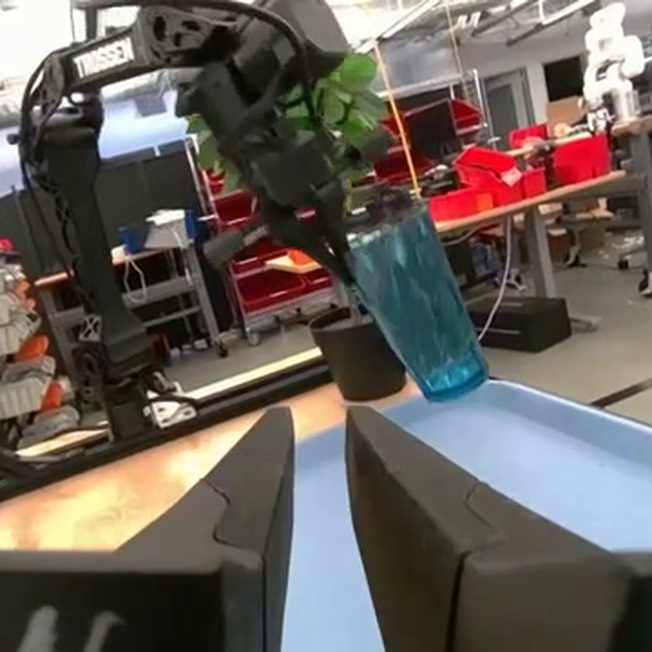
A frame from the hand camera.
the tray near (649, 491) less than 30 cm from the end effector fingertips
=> No.
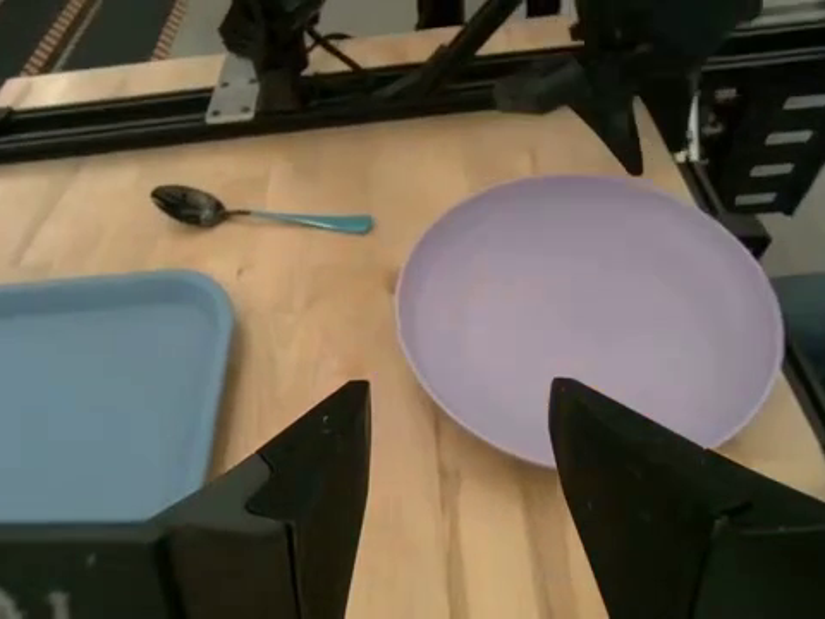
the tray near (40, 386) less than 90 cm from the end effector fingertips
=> Yes.
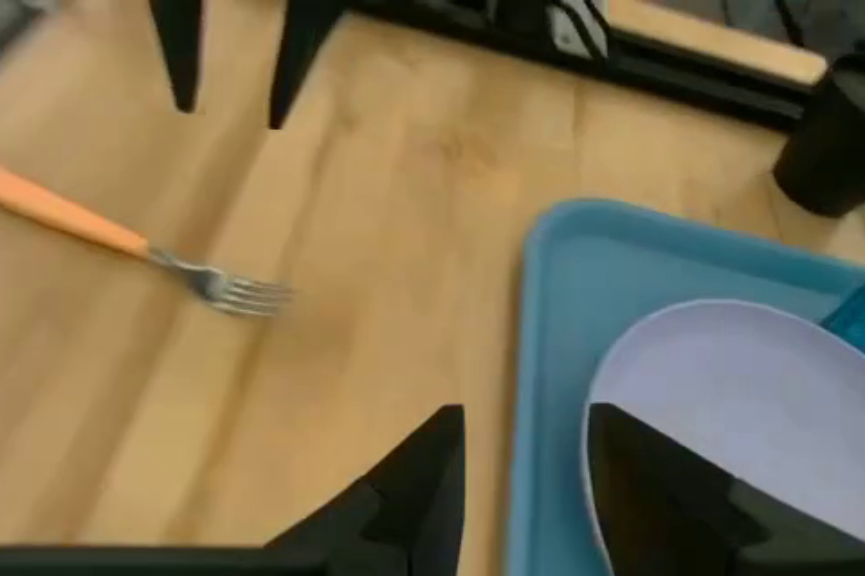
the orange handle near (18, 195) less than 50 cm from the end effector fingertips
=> Yes.
